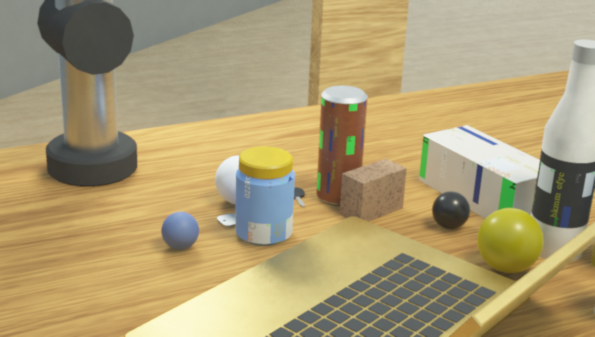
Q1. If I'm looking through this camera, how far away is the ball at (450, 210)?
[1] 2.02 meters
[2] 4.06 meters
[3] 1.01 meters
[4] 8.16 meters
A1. [3]

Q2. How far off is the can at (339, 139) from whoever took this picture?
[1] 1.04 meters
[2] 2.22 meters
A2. [1]

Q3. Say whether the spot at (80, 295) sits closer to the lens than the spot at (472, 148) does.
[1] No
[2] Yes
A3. [2]

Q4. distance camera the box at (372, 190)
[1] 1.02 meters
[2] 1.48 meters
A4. [1]

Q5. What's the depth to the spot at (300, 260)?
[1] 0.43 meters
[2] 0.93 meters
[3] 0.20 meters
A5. [2]

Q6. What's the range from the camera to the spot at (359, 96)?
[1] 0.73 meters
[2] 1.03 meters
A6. [2]

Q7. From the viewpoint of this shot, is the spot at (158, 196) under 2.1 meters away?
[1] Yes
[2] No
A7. [1]

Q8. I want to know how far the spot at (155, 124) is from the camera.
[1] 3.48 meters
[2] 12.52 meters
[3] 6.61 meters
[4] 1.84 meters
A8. [1]

